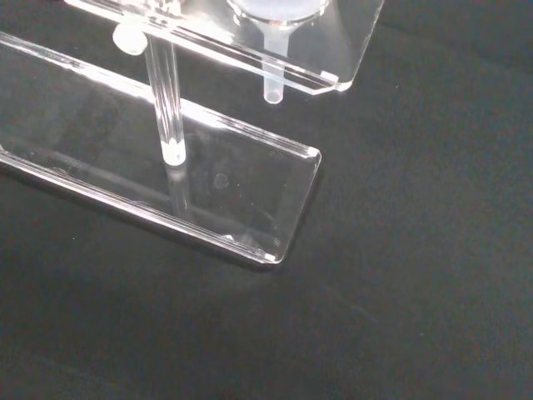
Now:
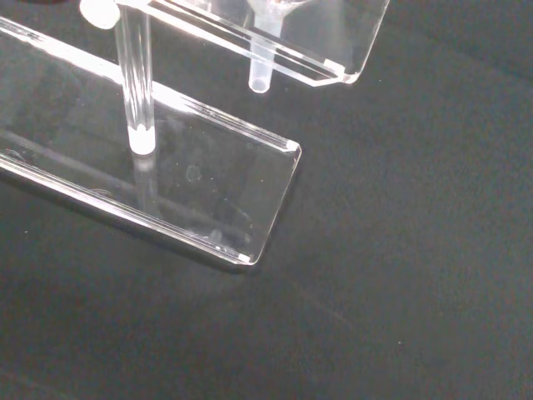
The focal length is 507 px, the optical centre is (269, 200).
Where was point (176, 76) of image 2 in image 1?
[204, 93]
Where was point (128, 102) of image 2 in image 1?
[160, 118]
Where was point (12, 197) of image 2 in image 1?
[61, 208]
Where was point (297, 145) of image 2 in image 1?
[317, 151]
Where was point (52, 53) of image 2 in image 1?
[93, 78]
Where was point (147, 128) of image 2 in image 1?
[178, 141]
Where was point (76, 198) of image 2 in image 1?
[117, 207]
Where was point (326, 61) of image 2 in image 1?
[323, 72]
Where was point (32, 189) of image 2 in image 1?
[79, 201]
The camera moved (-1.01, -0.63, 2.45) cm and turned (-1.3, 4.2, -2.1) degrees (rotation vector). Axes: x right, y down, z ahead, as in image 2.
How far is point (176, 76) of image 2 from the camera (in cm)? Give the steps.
In image 1: (204, 93)
Lens distortion: small
Without the rotation = (204, 93) rotated by (1.3, -4.2, 2.1) degrees = (170, 77)
Disparity in x = 170 - 176 = -6 px, too small to triangulate
Depth by eye: about 36.7 cm
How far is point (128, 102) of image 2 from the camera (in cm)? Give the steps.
In image 1: (160, 118)
Lens distortion: small
Without the rotation = (160, 118) rotated by (1.3, -4.2, 2.1) degrees = (123, 100)
Disparity in x = 123 - 128 = -5 px, too small to triangulate
Depth by eye: about 28.5 cm
